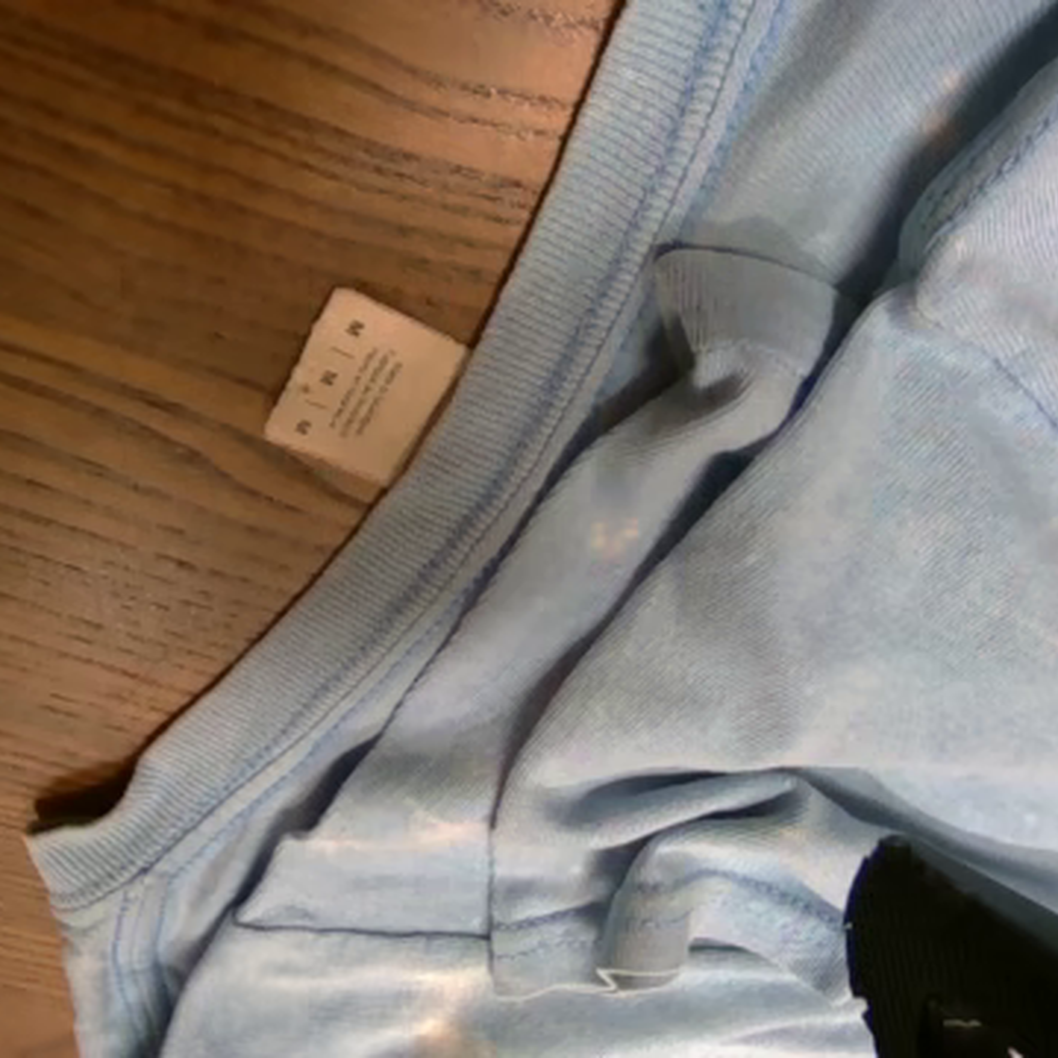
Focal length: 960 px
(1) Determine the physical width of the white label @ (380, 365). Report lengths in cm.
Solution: 2.2
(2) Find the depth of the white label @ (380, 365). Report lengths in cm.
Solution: 14.6
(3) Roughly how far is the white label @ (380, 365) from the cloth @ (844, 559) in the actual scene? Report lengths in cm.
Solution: 7.7
